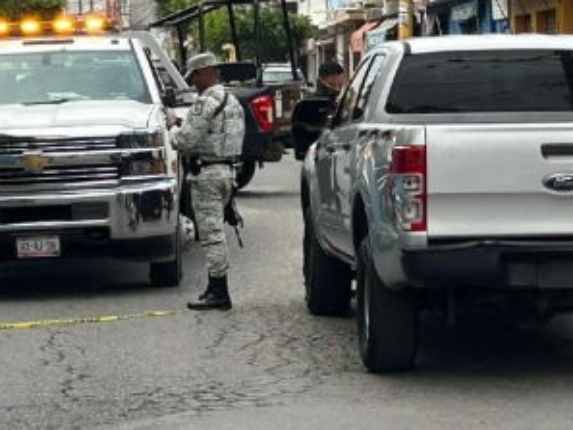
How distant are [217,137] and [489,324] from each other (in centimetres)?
218

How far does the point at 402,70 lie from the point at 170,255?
350 centimetres

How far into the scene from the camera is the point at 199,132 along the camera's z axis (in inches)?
468

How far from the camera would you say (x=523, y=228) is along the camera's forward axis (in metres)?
8.97

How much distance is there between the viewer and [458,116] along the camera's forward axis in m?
10.3

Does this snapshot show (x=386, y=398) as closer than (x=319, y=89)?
Yes

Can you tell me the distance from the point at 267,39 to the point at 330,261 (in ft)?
157

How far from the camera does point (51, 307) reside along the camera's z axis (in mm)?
12852

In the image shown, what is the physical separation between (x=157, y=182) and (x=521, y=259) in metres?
4.74

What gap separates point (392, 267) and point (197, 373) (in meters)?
1.41

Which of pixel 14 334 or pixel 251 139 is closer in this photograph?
pixel 14 334

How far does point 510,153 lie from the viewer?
8.92 metres

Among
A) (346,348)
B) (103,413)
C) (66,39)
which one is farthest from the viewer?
(66,39)

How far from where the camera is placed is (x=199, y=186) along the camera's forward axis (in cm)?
1199

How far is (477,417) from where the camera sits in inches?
333

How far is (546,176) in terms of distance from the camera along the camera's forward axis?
894cm

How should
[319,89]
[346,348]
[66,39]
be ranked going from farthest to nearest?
[319,89]
[66,39]
[346,348]

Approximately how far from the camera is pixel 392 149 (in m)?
9.05

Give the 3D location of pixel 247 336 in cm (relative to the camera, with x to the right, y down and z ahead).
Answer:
(-24, 75, 1120)

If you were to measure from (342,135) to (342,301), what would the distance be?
1.48 m

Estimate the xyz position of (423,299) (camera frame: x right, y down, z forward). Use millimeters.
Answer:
(727, 450, 9551)

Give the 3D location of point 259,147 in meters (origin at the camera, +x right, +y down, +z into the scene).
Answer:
(-0.26, -0.65, 17.25)
